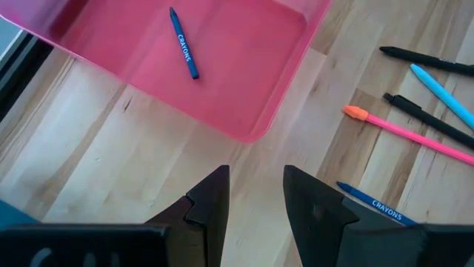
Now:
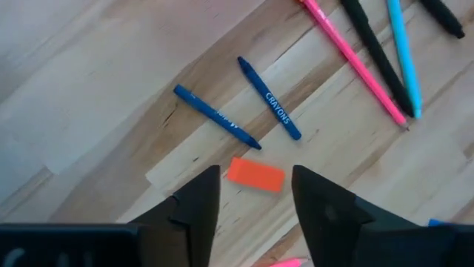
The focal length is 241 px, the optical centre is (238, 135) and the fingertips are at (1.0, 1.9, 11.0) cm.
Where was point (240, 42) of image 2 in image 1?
[332, 170]
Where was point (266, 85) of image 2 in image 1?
[366, 194]
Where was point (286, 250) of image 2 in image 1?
out of view
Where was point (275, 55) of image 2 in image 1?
[362, 167]
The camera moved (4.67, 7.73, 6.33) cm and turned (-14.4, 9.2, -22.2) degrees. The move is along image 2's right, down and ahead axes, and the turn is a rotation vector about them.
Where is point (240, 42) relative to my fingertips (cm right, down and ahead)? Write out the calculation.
Same point in image 1: (332, 170)
Lens distortion: small
Corrected for the turn = (332, 170) rotated by (14.4, -9.2, 22.2) degrees = (282, 134)
Parallax in y = 134 - 42 = 92 px
Pixels from centre = 134 - 135 = -1 px
Depth = (focal length * move down - pixels from centre * move ahead) / parallax = (241 * 7.73 - (-1) * 6.33) / 92 = (1862.93 - (-6.33)) / 92 = 1869.26 / 92 = 20.3 cm
Right of the camera = (x - centre x) * depth / focal length = (240 - 238) * 20.3 / 241 = 0.2 cm
Down from the camera = (y - centre y) * depth / focal length = (42 - 135) * 20.3 / 241 = -7.8 cm
From the fingertips = (right, down, depth) - fingertips = (0.2, -7.8, 20.3) - (1.0, 1.9, 11.0) = (-0.8, -9.7, 9.3) cm
Is that point where the fingertips would close? no
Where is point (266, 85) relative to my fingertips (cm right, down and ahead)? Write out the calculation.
Same point in image 1: (366, 194)
Lens distortion: small
Corrected for the turn = (366, 194) rotated by (14.4, -9.2, 22.2) degrees = (299, 164)
Parallax in y = 164 - 85 = 79 px
Pixels from centre = 164 - 135 = 29 px
Depth = (focal length * move down - pixels from centre * move ahead) / parallax = (241 * 7.73 - 29 * 6.33) / 79 = (1862.93 - 183.57) / 79 = 1679.36 / 79 = 21.3 cm
Right of the camera = (x - centre x) * depth / focal length = (266 - 238) * 21.3 / 241 = 2.5 cm
Down from the camera = (y - centre y) * depth / focal length = (85 - 135) * 21.3 / 241 = -4.4 cm
From the fingertips = (right, down, depth) - fingertips = (2.5, -4.4, 21.3) - (1.0, 1.9, 11.0) = (1.5, -6.3, 10.3) cm
Is that point where the fingertips would close? no
